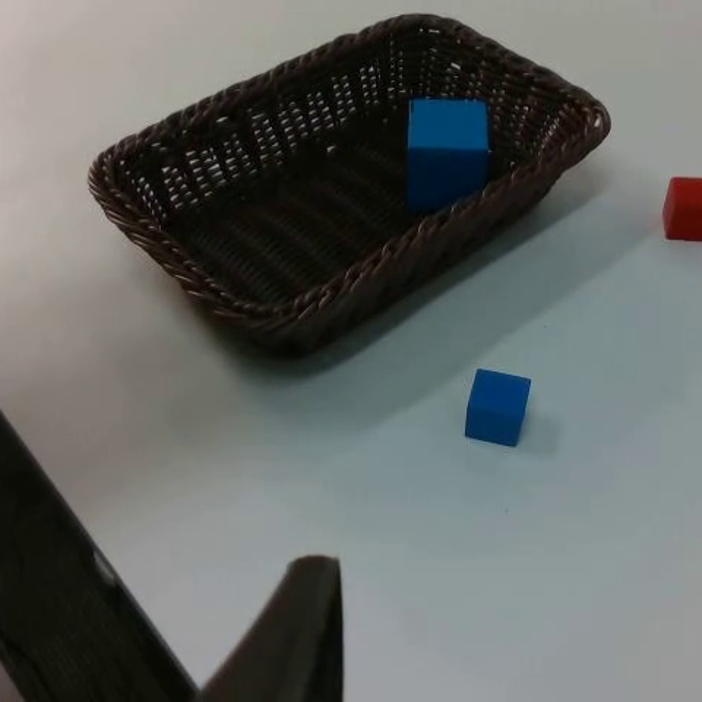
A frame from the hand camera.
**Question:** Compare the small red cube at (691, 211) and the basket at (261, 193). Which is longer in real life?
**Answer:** The basket.

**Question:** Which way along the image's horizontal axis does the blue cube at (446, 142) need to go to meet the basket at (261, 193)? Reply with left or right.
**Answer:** Left.

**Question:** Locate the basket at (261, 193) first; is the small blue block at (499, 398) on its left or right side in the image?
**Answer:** Right.

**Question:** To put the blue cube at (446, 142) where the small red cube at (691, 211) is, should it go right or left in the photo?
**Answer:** Right.

